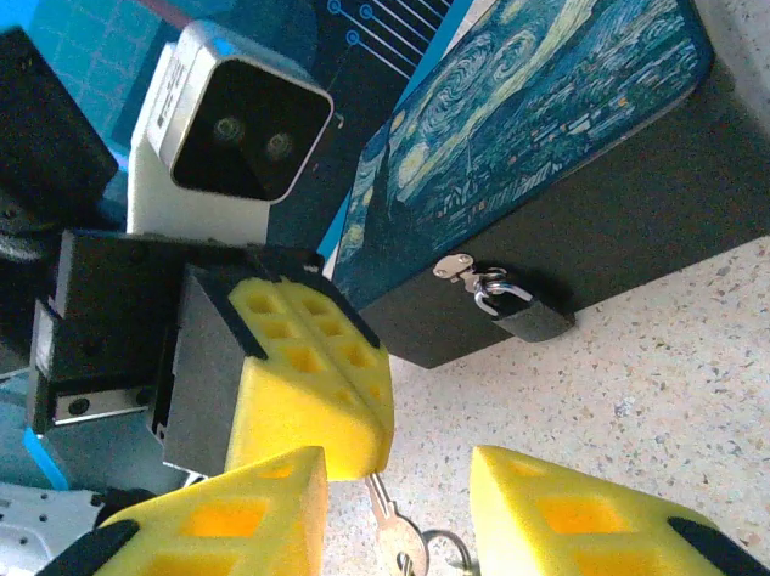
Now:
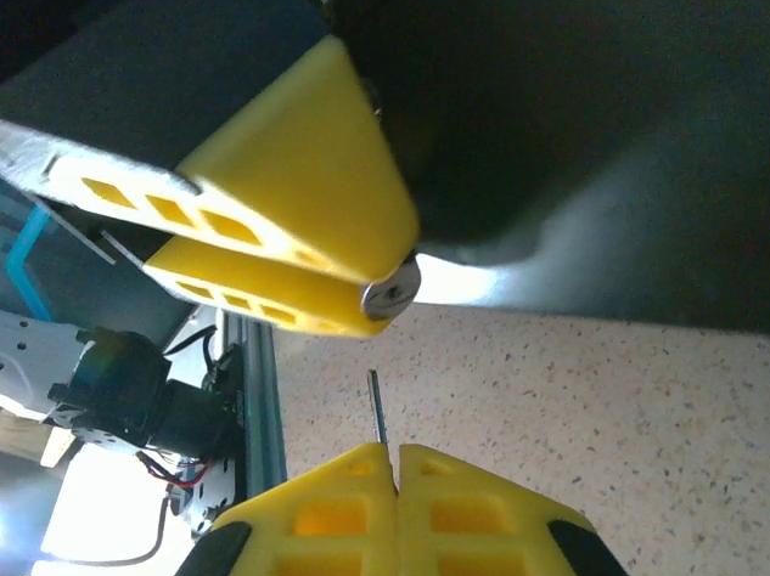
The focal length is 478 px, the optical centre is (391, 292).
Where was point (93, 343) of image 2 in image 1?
[103, 504]
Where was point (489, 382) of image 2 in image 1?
[436, 485]
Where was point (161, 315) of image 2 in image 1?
hidden
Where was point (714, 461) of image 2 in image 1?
hidden
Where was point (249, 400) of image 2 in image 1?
hidden
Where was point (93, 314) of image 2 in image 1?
[108, 472]
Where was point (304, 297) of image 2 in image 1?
hidden
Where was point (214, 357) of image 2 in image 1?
hidden
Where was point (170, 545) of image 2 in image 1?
out of view
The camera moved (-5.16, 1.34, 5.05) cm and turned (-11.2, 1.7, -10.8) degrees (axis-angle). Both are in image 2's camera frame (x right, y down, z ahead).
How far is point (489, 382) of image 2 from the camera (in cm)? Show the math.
Match in image 1: (436, 485)
Lens distortion: small
Corrected for the turn = (436, 485) rotated by (11.2, -1.7, 10.8) degrees = (393, 387)
Shift in x = 393 - 489 = -96 px
Pixels from centre = 393 - 391 = 2 px
Depth = (focal length · move right - pixels from centre · move ahead) / shift = (478 · (-5.16) - 2 · 5.05) / (-96) = (-2466.48 - 10.1) / (-96) = -2476.58 / (-96) = 25.8 cm
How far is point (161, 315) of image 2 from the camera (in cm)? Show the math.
Match in image 1: hidden, so can't triangulate
Depth ≈ 74.3 cm
